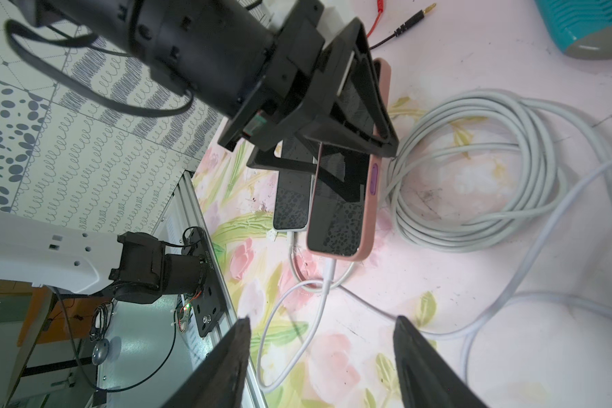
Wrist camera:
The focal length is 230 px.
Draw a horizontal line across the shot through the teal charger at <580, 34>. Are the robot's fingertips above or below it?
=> Below
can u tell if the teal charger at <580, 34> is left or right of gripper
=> Right
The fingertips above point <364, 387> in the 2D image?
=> Yes
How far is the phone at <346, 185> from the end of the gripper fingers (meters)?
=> 0.107 meters
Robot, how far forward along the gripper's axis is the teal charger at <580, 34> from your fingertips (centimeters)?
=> 13.4 centimeters
